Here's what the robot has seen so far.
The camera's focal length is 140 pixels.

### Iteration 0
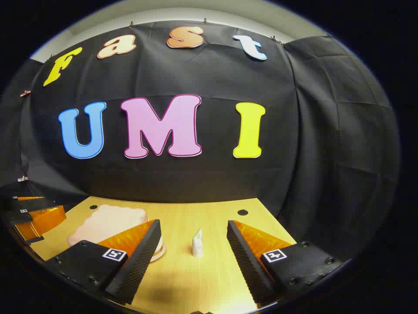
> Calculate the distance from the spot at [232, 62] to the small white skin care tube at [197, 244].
Close to 33.8 inches.
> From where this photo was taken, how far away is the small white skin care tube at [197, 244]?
13.0 inches or so.
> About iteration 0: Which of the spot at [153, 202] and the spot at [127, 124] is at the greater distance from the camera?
The spot at [153, 202], by depth.

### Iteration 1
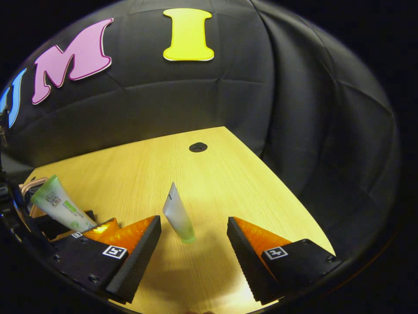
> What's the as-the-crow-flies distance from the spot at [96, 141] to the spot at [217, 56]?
That's roughly 21.3 inches.

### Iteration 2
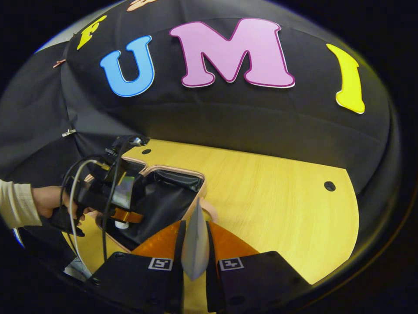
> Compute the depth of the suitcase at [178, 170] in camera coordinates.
Approximately 16.9 inches.
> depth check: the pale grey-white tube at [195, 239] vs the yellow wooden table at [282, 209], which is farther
The yellow wooden table is further away.
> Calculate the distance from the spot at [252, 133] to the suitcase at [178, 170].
Somewhere around 11.9 inches.
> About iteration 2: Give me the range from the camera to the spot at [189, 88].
I'd estimate 16.8 inches.

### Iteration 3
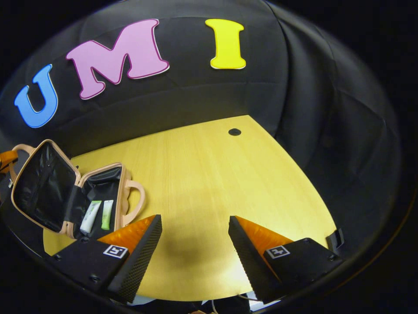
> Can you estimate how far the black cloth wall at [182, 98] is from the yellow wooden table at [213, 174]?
14.0 inches
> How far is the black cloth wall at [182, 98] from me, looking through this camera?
That's 20.1 inches.
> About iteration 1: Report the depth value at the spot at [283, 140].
I'd say 21.8 inches.
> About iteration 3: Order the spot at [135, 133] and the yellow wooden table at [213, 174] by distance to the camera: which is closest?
The yellow wooden table at [213, 174], I think.
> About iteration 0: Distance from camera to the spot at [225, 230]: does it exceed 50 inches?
No
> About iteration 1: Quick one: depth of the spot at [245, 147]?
Maybe 16.1 inches.
